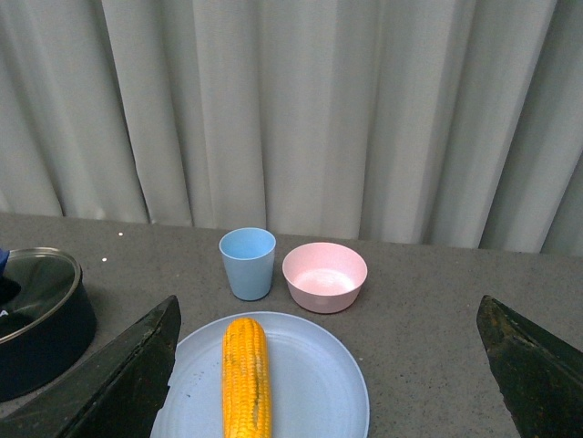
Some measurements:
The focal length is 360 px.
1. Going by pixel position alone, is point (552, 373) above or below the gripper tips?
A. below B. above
A
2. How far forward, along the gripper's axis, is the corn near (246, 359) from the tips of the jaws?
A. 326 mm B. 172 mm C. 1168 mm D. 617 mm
B
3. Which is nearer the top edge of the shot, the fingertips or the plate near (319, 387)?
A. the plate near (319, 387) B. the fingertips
B
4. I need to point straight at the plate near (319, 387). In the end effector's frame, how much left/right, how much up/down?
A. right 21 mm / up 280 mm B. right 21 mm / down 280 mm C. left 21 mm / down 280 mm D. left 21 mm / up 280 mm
B
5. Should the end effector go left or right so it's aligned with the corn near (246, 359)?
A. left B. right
A
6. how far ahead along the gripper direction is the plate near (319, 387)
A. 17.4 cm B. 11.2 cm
A
